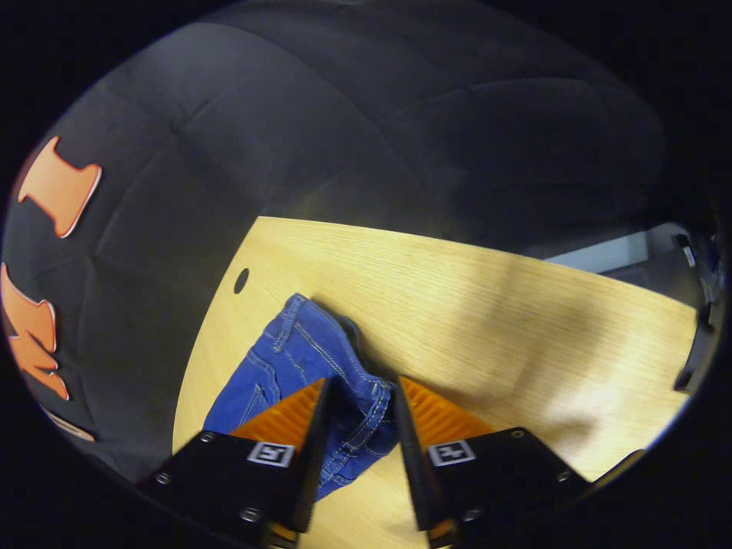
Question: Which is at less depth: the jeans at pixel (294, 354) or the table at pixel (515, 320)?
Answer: the table

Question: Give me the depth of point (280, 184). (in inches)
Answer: 20 in

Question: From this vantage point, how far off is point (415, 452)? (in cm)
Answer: 6 cm

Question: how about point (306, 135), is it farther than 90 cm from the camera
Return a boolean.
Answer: false

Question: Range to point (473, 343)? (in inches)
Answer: 5 in

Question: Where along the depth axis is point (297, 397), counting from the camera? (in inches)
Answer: 4 in

